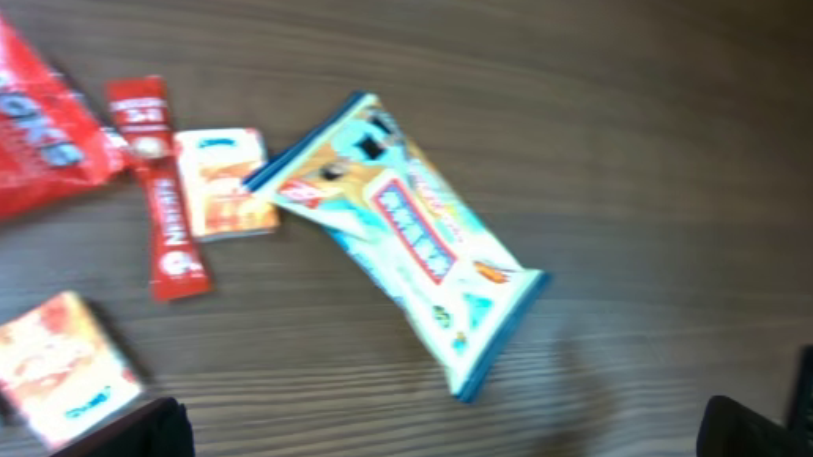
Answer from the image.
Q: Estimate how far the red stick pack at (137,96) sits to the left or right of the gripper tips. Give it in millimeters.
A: The off-center distance of the red stick pack at (137,96) from the gripper centerline is 211 millimeters left.
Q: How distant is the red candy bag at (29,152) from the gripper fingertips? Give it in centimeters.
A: The Euclidean distance from the gripper fingertips to the red candy bag at (29,152) is 32.7 centimeters.
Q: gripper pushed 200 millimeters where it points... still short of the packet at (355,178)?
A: yep
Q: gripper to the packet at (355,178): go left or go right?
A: Measured against the claw, the packet at (355,178) lies left.
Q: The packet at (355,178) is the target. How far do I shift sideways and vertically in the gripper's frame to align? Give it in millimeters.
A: Aligning the claw with the packet at (355,178) in the gripper's own frame takes 64 millimeters left and 45 millimeters down.
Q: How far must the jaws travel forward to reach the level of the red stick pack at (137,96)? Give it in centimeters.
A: Along the tool axis, the red stick pack at (137,96) sits beyond the tool tip by 28.6 centimeters.
